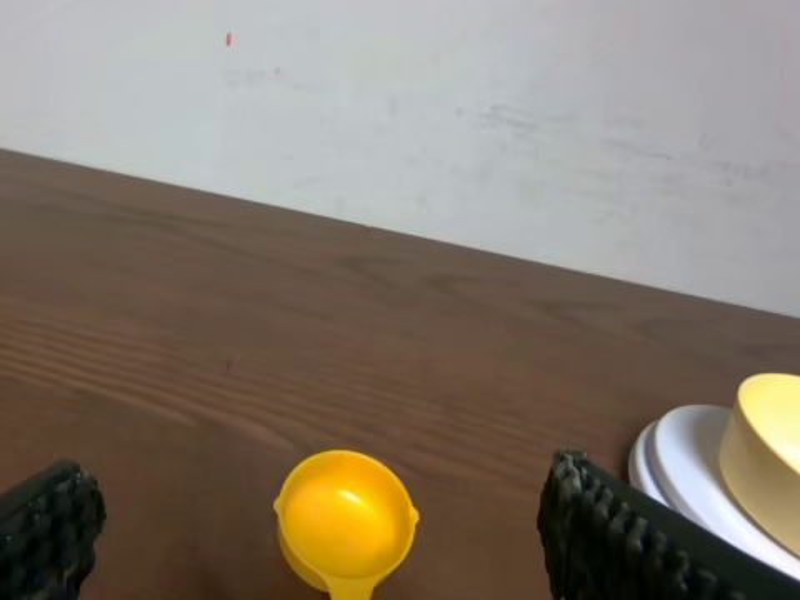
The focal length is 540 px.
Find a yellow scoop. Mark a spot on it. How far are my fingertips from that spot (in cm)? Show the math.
Where the fingertips would meet: at (319, 492), depth ≈ 9.5 cm
Yellow scoop: at (347, 514), depth ≈ 27.2 cm
Forward = object depth - fingertip depth = 27.2 - 9.5 = 17.7 cm
Right of the fingertips ≈ 1.2 cm
Down from the fingertips ≈ 7.4 cm
Straight-line distance = √(forward² + right² + down²) = √(17.7² + 1.2² + 7.4²) = 19.2 cm
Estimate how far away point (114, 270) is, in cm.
45.0
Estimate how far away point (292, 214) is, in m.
0.603
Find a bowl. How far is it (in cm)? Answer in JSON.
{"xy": [789, 435], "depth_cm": 31.2}
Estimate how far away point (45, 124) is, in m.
0.613
